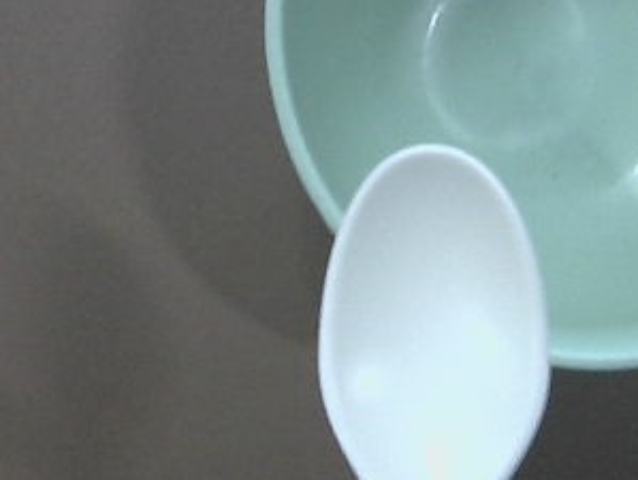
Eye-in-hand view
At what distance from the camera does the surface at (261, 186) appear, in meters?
Around 0.244m
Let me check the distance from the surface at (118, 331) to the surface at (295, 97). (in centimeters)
Around 8.3cm
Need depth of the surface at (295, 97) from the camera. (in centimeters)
Around 19.2cm
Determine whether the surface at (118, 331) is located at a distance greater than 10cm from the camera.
Yes
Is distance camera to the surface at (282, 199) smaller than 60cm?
Yes
